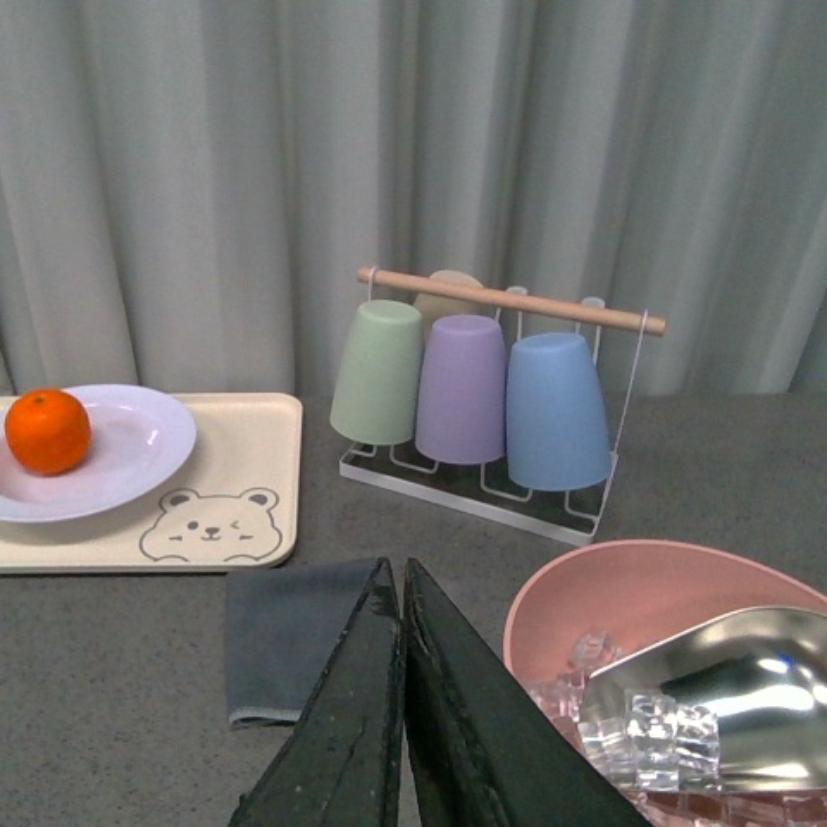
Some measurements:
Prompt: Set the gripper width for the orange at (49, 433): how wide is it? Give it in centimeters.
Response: 7.3 centimetres.

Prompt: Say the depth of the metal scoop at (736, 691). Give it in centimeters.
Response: 34.4 centimetres.

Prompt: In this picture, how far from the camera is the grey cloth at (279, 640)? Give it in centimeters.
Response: 46.6 centimetres.

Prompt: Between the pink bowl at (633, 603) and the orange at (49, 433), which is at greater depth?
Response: The orange.

